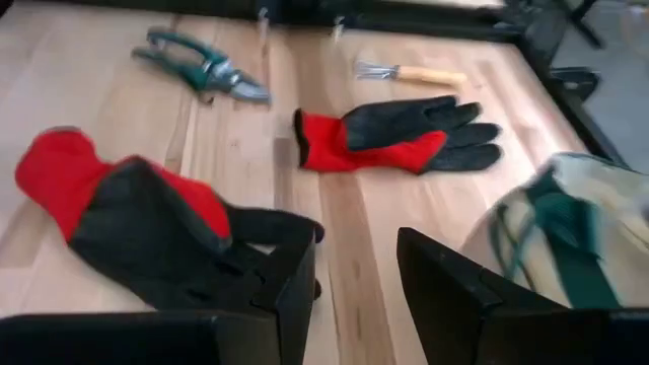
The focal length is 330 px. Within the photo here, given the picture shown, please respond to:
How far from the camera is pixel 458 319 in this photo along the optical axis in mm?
67

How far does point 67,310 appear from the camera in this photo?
0.234 metres

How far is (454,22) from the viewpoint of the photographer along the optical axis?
0.542m

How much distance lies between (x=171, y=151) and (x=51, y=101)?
5.73 inches

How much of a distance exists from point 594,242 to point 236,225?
24.0 centimetres

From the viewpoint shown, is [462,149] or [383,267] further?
[462,149]

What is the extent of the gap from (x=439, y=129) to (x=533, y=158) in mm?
127

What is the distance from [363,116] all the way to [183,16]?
12.21 inches

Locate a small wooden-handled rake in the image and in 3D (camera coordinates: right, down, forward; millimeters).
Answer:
(416,74), at (118, -150, 450)

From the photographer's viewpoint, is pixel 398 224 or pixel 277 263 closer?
pixel 277 263

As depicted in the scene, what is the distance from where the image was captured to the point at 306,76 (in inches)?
16.75

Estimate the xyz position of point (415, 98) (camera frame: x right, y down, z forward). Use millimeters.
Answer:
(112, -112, 431)

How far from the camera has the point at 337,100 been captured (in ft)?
1.335

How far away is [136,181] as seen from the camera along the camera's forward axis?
0.254 metres

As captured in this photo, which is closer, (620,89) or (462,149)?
(462,149)

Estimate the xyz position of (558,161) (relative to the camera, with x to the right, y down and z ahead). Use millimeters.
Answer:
(137, -13, 196)

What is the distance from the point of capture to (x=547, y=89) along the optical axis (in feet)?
1.612

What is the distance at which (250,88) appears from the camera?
1.267 feet
